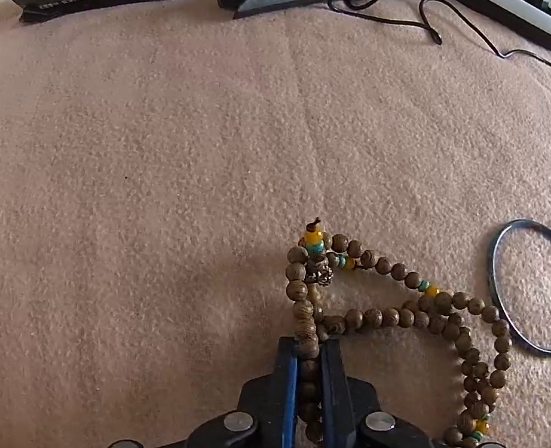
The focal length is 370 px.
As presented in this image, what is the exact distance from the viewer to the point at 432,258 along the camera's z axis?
14.2 centimetres

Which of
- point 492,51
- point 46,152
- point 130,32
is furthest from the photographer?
point 492,51

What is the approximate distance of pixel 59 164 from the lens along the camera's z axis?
152mm

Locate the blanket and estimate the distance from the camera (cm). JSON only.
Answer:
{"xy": [126, 166], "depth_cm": 15.3}

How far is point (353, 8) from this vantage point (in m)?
0.24

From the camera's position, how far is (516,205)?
0.16 m

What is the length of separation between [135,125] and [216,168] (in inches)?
1.95

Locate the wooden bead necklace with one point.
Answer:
[401, 310]

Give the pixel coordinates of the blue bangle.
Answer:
(539,289)

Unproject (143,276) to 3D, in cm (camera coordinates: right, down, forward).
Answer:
(-4.9, 1.8, 13.0)

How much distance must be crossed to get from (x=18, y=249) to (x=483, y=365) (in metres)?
0.19

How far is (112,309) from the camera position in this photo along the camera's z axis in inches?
4.82

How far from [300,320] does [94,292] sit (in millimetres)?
77

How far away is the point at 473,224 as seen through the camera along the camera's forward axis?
153 millimetres

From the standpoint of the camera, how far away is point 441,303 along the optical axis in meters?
0.12

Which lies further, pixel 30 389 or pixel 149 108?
pixel 149 108

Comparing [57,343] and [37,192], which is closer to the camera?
[57,343]

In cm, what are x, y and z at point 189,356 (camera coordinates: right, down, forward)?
(-3.0, 4.4, 11.7)

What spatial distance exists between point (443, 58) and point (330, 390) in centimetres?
23.3

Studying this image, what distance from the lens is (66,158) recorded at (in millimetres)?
154
